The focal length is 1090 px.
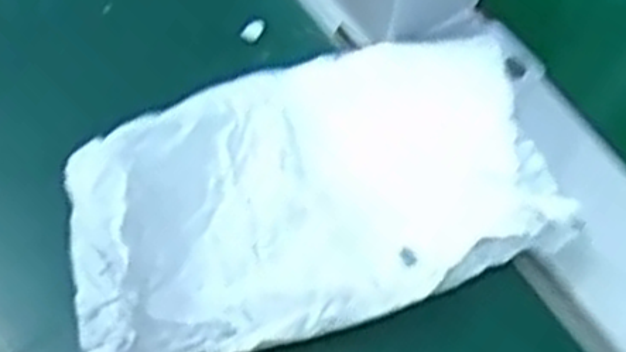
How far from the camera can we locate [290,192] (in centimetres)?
32.0

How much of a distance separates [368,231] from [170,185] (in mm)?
58

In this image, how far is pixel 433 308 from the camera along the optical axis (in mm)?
312

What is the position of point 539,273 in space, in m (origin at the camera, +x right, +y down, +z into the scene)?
(0.064, 0.028, 0.317)

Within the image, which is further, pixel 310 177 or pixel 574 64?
pixel 574 64

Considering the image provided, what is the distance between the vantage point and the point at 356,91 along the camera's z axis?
33.3cm

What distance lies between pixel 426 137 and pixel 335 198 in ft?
0.11

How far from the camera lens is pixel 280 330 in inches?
11.78

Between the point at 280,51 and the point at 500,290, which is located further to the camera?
the point at 280,51

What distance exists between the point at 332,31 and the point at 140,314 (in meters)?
0.12

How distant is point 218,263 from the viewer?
308mm

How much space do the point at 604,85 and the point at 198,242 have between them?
187mm

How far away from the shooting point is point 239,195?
1.040 feet

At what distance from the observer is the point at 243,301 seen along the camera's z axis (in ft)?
1.00

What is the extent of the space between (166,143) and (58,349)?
65mm

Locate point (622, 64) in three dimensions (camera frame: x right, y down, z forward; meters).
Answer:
(0.115, -0.042, 0.414)

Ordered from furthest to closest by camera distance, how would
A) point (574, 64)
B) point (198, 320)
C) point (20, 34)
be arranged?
point (574, 64) > point (20, 34) > point (198, 320)

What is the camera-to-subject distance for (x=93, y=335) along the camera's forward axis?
298 millimetres

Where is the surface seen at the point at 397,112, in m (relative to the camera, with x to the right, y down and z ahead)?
(0.025, -0.019, 0.328)

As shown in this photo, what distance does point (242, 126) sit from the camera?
0.32m

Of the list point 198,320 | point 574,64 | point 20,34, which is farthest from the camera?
point 574,64

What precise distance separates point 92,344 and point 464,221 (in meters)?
0.11
